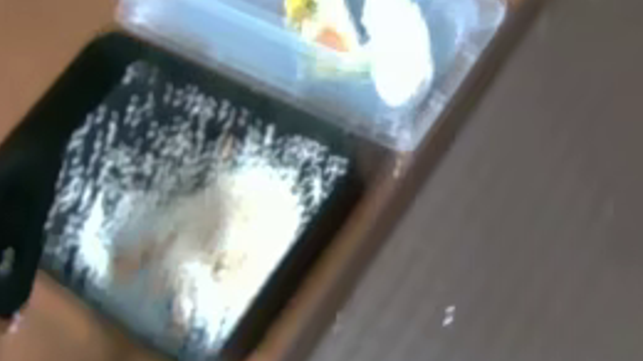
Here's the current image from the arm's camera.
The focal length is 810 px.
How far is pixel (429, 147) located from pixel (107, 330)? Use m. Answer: 0.252 meters
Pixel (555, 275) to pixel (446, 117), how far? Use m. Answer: 0.136 meters
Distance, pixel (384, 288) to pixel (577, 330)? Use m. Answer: 0.124 meters
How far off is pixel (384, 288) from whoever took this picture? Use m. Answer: 0.508 meters
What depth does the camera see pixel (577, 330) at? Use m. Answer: 0.447 meters
